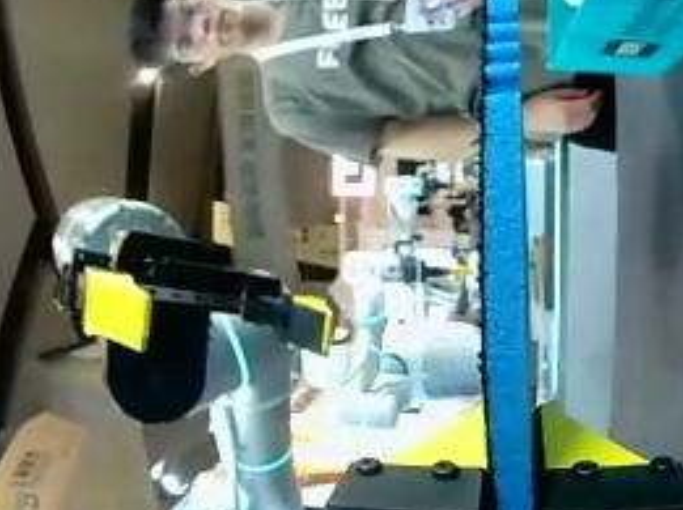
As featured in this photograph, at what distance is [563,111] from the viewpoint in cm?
94.6

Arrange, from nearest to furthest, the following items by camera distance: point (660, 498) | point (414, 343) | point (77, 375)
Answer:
point (660, 498) → point (414, 343) → point (77, 375)

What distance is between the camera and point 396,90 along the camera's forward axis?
1027 mm

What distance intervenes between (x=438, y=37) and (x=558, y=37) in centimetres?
40.4

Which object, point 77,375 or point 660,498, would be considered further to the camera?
point 77,375

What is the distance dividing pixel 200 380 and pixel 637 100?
667mm

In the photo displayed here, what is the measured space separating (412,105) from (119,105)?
5.925 m

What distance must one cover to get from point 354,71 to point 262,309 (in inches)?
31.70

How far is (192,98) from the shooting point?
23.038 feet

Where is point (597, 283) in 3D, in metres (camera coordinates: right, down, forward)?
(0.609, 0.076, 1.218)

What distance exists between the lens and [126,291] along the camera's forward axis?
20.8 cm

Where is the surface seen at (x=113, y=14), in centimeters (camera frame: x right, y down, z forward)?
(-288.3, -263.8, 570.7)

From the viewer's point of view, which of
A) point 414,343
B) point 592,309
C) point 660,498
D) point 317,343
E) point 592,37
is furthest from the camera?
point 414,343

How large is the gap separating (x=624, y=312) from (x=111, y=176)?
20.617 feet

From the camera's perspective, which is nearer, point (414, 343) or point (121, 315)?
point (121, 315)

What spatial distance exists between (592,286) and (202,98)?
6816 mm

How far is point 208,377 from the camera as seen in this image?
334 mm

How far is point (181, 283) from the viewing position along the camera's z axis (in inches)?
11.90

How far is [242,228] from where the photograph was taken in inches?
290.41

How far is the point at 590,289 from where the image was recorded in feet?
4.013

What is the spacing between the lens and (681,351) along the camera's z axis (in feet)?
1.668

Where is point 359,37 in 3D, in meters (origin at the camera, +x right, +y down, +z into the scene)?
(0.019, -0.400, 0.976)

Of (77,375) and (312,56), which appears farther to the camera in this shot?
(77,375)
